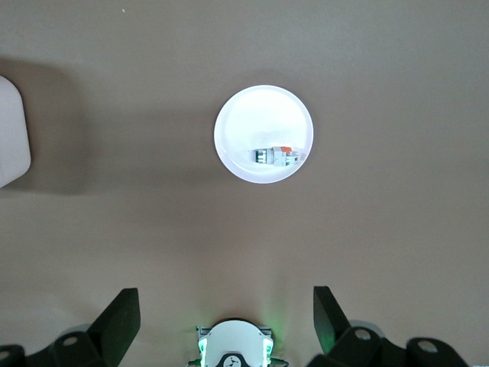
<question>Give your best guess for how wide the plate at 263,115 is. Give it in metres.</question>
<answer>0.185 m</answer>
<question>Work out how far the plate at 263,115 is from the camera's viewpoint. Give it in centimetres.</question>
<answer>It's about 55.0 cm away.</answer>
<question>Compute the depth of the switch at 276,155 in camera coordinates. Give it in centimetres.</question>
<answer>Estimated at 54.3 cm.</answer>
